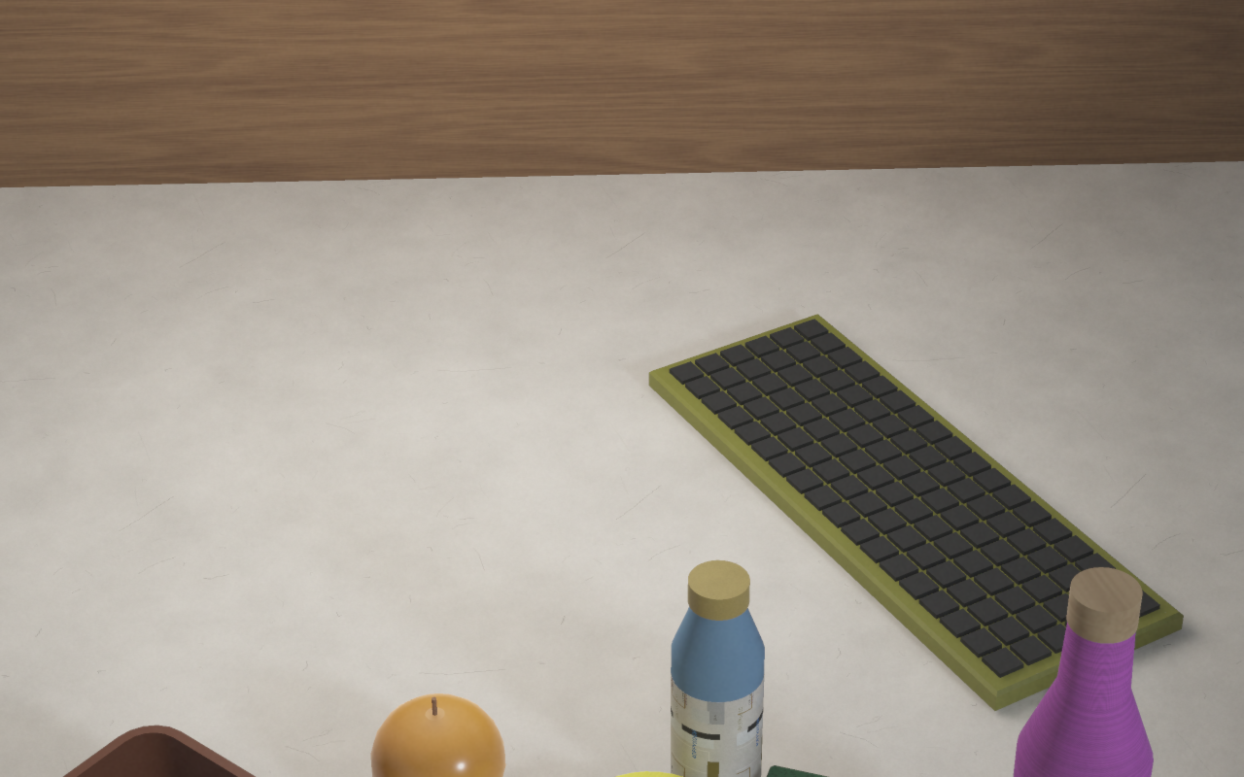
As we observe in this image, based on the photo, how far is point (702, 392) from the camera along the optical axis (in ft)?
5.053

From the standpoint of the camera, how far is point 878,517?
1435 mm

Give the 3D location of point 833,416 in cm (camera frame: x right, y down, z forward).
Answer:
(13.0, 1.7, 151.8)

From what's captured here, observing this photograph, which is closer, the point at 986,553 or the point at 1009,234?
the point at 986,553

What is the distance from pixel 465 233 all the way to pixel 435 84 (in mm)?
111

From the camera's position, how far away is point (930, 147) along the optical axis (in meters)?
1.792

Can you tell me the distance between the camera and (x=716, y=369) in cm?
156.2

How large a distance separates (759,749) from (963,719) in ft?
0.452

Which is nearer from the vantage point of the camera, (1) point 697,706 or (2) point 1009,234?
(1) point 697,706

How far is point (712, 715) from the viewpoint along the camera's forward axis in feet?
3.961

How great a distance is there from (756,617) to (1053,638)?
0.165 meters

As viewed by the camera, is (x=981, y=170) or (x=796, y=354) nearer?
(x=796, y=354)

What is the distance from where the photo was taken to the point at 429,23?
5.662ft

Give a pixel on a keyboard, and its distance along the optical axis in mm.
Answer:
(900, 501), 1449 mm

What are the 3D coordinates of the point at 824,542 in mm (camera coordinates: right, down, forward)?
(117, 89, 1430)

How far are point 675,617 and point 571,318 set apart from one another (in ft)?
1.033

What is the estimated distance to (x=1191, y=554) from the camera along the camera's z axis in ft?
4.696

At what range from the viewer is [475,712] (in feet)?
4.068
